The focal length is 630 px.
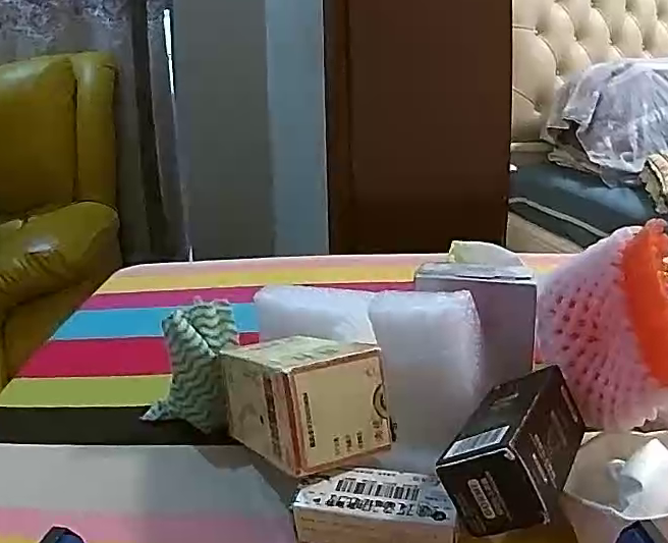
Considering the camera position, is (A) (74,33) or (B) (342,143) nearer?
(B) (342,143)

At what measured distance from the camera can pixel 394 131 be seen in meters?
0.876

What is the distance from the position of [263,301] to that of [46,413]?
170 mm

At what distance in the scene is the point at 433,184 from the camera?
914mm

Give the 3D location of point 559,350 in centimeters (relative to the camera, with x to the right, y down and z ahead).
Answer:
(11.4, 3.8, 30.1)

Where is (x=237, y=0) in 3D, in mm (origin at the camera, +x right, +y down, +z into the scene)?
(-253, -720, 1538)

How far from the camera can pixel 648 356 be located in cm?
24.5

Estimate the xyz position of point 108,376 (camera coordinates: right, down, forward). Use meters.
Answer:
(-0.166, 0.073, 0.436)

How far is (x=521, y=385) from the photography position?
29.1 cm

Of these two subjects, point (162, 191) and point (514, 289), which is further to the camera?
point (162, 191)

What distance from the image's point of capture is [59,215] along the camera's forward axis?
4.051ft

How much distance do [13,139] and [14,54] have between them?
431 millimetres

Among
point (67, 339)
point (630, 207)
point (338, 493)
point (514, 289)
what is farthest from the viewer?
point (630, 207)

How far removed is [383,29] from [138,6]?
1.140 m

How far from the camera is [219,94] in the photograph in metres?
1.614

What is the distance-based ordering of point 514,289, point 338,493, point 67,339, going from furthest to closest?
point 67,339 → point 514,289 → point 338,493

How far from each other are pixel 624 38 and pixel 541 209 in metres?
0.832

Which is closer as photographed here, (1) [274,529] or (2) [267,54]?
(1) [274,529]

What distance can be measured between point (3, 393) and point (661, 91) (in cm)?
191.2

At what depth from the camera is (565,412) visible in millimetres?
279

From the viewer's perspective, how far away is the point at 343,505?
258mm

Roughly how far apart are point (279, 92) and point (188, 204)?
0.392 m

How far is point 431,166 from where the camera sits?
0.904 meters
